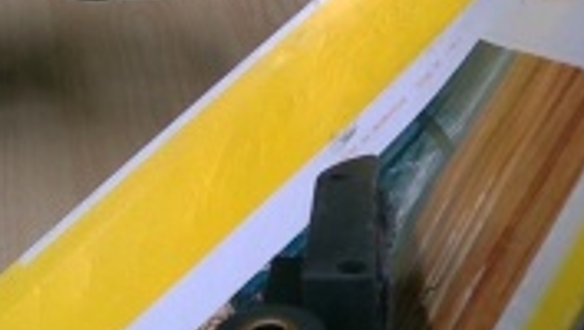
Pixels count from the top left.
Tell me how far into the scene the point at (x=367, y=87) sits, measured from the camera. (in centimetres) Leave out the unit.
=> 14.7
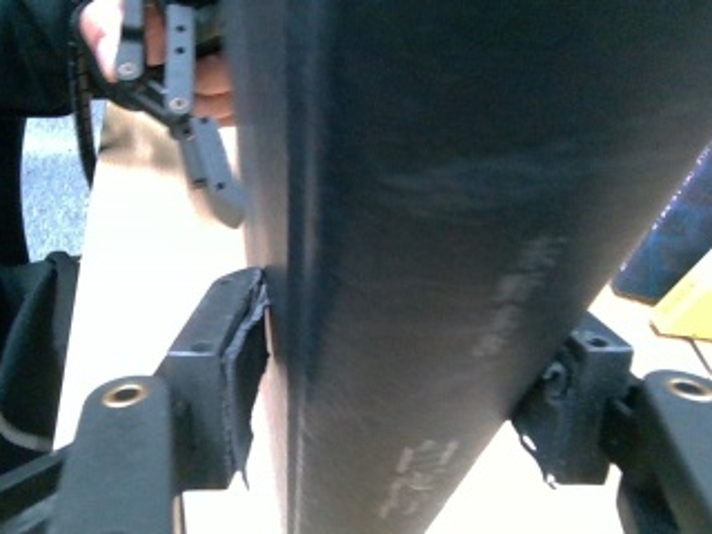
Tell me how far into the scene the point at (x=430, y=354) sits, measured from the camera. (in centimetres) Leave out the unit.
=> 6.1
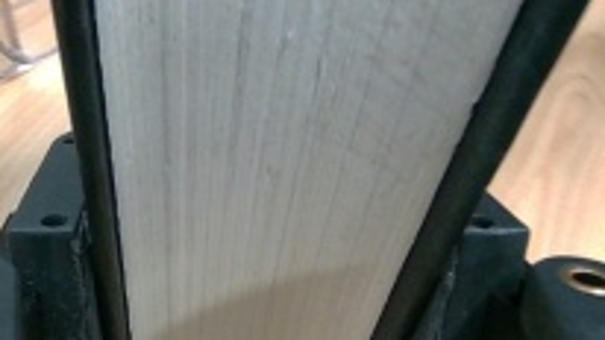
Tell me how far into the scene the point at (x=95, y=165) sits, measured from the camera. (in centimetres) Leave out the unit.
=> 6.3
